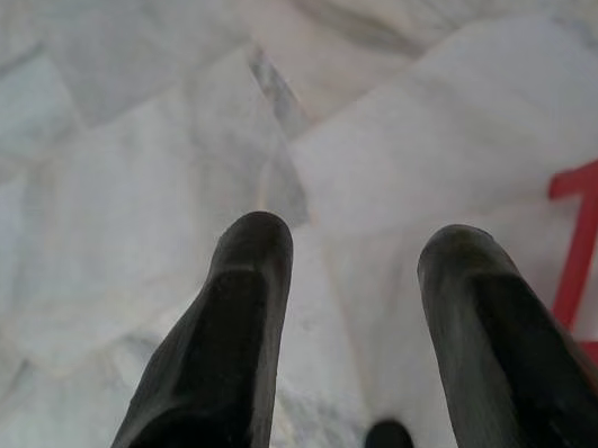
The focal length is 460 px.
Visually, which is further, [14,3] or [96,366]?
[14,3]

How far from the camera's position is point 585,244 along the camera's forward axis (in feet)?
1.737

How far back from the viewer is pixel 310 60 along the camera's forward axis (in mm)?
794

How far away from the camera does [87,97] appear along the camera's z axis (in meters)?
0.835

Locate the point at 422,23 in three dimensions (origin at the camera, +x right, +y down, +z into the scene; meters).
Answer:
(0.221, -0.359, 0.804)

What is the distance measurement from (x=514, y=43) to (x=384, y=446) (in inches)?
27.78

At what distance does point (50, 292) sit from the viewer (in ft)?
2.453

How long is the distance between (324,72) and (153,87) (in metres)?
0.302

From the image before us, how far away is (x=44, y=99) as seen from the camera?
84.5 cm

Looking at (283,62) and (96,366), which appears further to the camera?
(283,62)

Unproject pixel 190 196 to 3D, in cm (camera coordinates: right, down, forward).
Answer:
(-17.5, -4.5, 75.3)

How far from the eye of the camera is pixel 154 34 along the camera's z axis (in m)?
0.842

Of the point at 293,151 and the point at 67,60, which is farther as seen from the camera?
the point at 67,60

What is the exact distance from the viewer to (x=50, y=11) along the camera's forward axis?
2.877 ft

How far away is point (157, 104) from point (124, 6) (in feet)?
0.705

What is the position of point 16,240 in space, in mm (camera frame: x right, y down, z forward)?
(-477, 28, 794)

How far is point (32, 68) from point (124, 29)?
182 mm

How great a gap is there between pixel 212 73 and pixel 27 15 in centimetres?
38.5

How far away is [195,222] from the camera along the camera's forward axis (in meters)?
0.738

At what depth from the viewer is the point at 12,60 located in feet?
2.841

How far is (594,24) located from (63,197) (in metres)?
0.991
